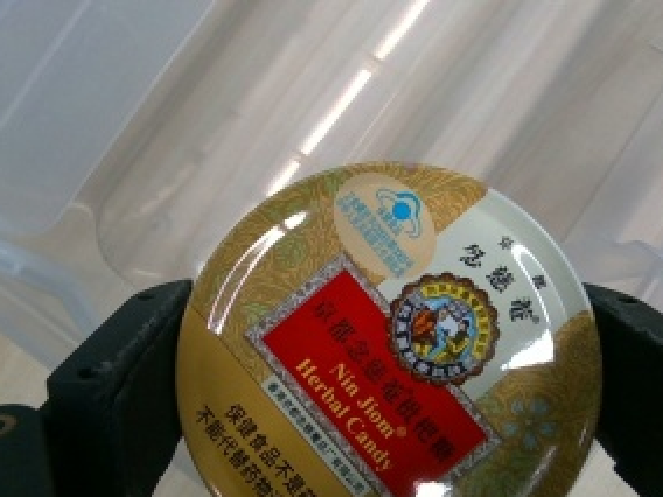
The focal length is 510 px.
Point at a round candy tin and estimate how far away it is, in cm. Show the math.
Position in the image: (391, 367)
Endpoints: (180, 360), (598, 360)
Size in pixels = 598 - 180 = 418 px
True size ≈ 6.4 cm
Distance from the camera = focal length * true size / size in pixels = 510 * 6.4 / 418 = 7.8 cm
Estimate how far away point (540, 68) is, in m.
0.218
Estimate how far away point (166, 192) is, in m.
0.221
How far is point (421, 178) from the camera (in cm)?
7.7
